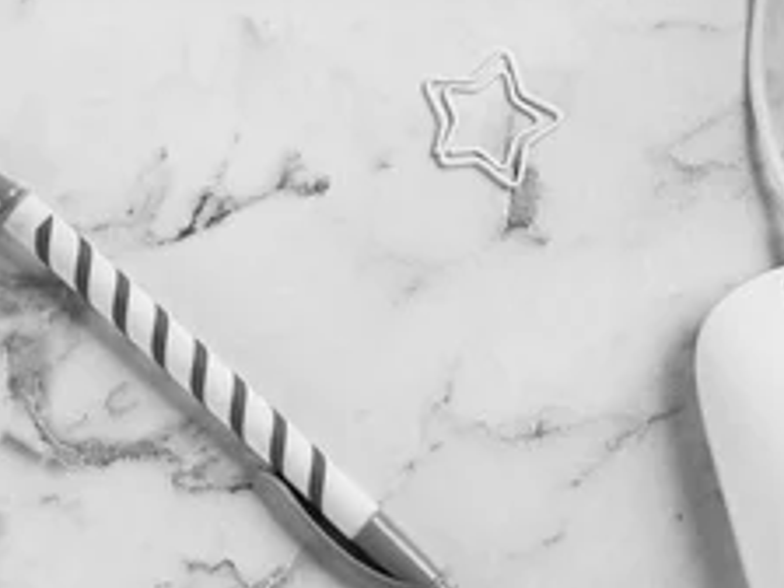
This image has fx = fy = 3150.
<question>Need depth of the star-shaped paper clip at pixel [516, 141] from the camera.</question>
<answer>66.6 cm</answer>
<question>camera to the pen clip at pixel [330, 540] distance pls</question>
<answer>65.6 cm</answer>
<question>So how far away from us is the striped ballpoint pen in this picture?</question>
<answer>65.1 cm</answer>
